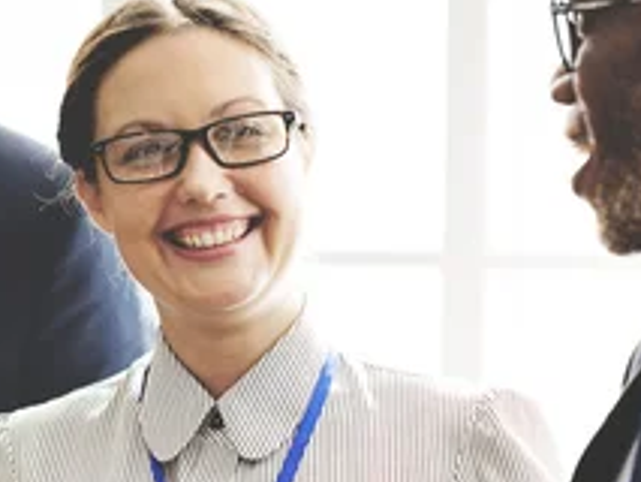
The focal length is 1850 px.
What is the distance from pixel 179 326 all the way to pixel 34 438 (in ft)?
0.74

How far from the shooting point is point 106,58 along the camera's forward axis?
2102 millimetres

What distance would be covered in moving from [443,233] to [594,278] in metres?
0.34

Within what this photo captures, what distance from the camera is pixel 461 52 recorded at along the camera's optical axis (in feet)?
13.2

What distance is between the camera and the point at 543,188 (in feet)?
13.4

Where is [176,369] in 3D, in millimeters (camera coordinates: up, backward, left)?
(-142, -2052, 160)

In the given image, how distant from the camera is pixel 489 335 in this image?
412 centimetres

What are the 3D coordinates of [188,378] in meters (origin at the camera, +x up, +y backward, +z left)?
(-0.15, -2.03, 0.15)

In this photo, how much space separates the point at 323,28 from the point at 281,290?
2.38 meters

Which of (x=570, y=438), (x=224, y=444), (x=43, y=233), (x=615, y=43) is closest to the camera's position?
(x=615, y=43)

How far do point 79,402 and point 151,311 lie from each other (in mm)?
526

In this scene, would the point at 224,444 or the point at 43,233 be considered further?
the point at 43,233

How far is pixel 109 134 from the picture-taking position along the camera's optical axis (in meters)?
2.07

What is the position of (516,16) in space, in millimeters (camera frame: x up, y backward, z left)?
(483, -4040, -419)

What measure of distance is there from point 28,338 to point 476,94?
1771 millimetres

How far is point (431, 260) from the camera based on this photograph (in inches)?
164

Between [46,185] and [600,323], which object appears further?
[600,323]

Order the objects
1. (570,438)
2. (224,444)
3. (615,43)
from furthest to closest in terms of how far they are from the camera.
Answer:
(570,438) > (224,444) > (615,43)

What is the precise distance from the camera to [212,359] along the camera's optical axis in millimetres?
2057

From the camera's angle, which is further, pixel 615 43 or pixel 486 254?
pixel 486 254

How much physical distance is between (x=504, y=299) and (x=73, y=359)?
1814mm

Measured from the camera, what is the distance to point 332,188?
4394 millimetres

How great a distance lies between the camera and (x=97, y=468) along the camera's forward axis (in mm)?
2063
